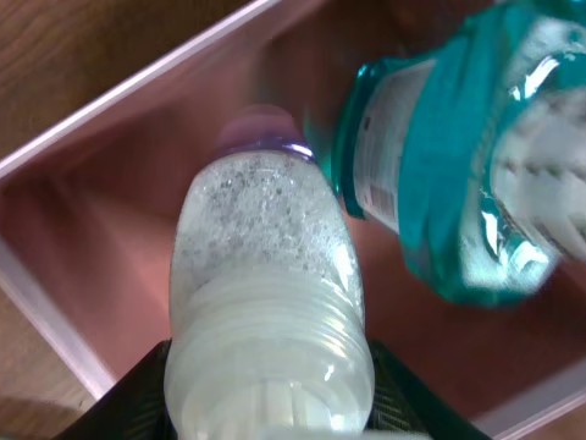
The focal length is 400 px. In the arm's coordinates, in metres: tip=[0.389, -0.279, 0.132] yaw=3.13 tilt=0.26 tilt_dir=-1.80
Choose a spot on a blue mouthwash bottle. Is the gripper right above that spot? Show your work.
Blue mouthwash bottle: pixel (436, 104)
Spot straight below the gripper: (258, 233)
Gap right in the picture ≈ 0.042 m
Gap up in the picture ≈ 0.061 m
Picture right, in the arm's axes = (cos(yaw), sin(yaw)) = (cos(3.13), sin(3.13)) = (-1.000, 0.012)
Picture up, in the arm's axes = (-sin(yaw), cos(yaw)) = (-0.012, -1.000)
Move = gap right × picture right + gap up × picture up = 0.042 × (-1.000, 0.012) + 0.061 × (-0.012, -1.000) = (-0.043, -0.060) m
Goal = tip + move = (0.389, -0.279) + (-0.043, -0.060) = (0.346, -0.339) m
Distance to move = √((-0.043)² + (-0.060)²) = 0.074 m
Lined up (within 0.02 m)? 0.074 ≥ 0.02, so no
